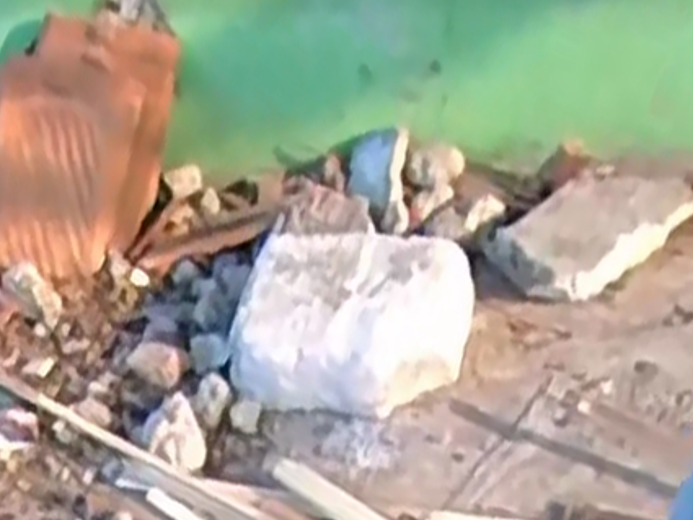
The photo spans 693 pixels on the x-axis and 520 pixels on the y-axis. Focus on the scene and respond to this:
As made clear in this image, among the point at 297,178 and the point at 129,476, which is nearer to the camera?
the point at 129,476

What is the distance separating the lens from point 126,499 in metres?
1.210

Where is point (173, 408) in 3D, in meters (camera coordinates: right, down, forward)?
(-0.177, 0.152, 1.263)

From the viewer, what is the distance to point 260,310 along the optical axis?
4.310 feet

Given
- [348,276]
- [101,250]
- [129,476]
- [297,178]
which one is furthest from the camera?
[297,178]

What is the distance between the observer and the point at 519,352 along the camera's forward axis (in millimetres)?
1361

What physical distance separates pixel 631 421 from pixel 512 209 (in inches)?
16.89

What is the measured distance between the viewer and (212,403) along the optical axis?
130.5 cm

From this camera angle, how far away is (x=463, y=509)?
1132mm

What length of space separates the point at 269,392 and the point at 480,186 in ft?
1.608

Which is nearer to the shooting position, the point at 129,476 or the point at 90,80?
the point at 129,476

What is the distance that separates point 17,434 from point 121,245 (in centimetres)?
35.8

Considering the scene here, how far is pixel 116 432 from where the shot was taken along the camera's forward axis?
128.2cm

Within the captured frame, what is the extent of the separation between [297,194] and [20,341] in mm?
424

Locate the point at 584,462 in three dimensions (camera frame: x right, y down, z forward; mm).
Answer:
(222, 189, 1176)

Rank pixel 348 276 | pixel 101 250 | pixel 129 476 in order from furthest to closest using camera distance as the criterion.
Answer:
pixel 101 250, pixel 348 276, pixel 129 476

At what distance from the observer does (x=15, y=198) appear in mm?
1539

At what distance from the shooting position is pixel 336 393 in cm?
128.9

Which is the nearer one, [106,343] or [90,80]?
[106,343]

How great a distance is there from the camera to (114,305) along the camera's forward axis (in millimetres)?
1478

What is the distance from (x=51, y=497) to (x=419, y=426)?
1.250 ft

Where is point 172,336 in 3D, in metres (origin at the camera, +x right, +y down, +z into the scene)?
(-0.201, 0.088, 1.420)

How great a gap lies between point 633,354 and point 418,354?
0.725ft
